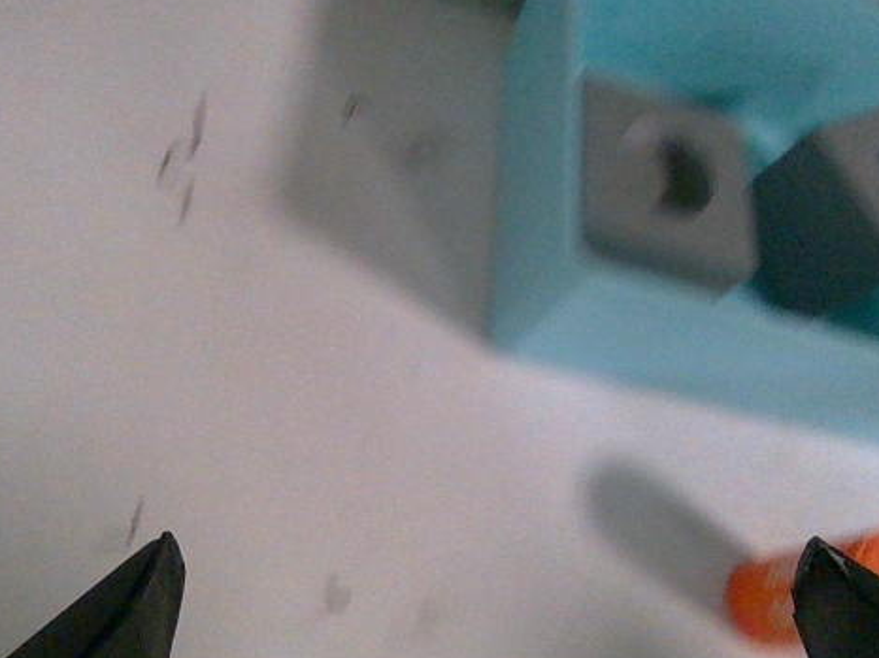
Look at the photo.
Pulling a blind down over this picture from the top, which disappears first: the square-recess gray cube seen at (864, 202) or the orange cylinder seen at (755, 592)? the square-recess gray cube
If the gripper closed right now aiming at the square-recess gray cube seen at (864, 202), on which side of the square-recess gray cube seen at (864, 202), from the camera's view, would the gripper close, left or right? left
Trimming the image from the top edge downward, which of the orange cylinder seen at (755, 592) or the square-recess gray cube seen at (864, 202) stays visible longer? the orange cylinder
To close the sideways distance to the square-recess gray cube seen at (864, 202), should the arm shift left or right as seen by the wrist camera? right
